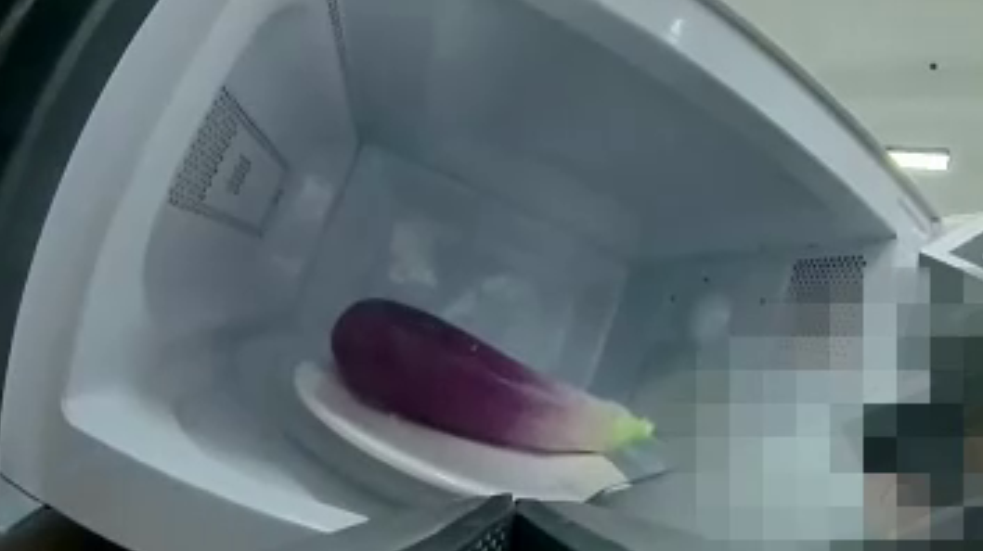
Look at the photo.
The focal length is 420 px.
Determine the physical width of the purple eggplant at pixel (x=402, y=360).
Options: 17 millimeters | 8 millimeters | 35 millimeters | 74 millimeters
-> 35 millimeters
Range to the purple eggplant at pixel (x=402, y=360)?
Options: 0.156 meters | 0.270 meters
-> 0.156 meters
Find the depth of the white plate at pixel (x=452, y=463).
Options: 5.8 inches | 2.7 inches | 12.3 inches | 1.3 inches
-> 5.8 inches
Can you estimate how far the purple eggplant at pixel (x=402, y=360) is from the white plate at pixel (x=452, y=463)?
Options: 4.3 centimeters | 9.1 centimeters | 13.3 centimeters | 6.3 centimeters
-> 4.3 centimeters
